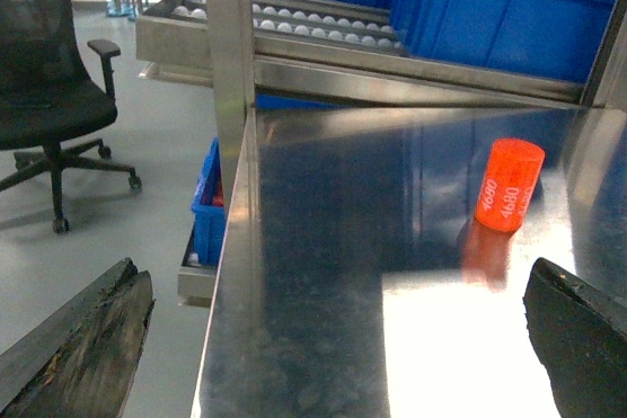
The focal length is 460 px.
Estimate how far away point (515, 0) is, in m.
0.752
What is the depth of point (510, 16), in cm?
76.7
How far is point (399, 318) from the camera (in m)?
0.358
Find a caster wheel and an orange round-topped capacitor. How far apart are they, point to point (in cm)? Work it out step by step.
Caster wheel: pixel (62, 227), depth ~ 171.2 cm
Orange round-topped capacitor: pixel (515, 159), depth ~ 41.8 cm
Gap in the image plane ~ 110.3 cm
Depth gap = 171.2 - 41.8 = 129.4 cm
Distance = sqrt(gap in the image plane**2 + depth gap**2) = sqrt(110.3**2 + 129.4**2) = 170.0 cm
